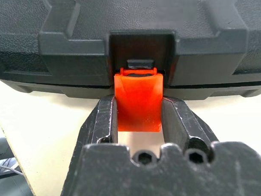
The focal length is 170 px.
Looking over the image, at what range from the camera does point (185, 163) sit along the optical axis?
5.1 centimetres

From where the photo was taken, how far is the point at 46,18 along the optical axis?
0.090 metres

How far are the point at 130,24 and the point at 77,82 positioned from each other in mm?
47

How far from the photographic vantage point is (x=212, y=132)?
68 millimetres

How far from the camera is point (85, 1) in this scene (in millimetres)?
97

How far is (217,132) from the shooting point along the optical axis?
4.59 inches

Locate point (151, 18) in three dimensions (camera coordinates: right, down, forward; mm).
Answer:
(11, -42, 88)

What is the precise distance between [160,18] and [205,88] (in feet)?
0.170

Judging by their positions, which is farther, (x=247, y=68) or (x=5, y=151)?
(x=5, y=151)

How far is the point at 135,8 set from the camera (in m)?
0.092

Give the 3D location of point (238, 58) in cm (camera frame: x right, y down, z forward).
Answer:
(5.2, -1.9, 8.3)

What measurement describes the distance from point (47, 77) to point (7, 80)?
0.035 metres

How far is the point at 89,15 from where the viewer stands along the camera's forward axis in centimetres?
9.1

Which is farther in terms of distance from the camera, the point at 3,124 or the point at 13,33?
the point at 3,124

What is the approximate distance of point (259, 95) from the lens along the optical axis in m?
0.131

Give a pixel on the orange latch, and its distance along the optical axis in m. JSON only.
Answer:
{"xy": [138, 101], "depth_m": 0.097}

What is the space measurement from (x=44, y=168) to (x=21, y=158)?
0.019 metres

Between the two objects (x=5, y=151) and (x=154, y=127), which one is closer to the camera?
(x=154, y=127)
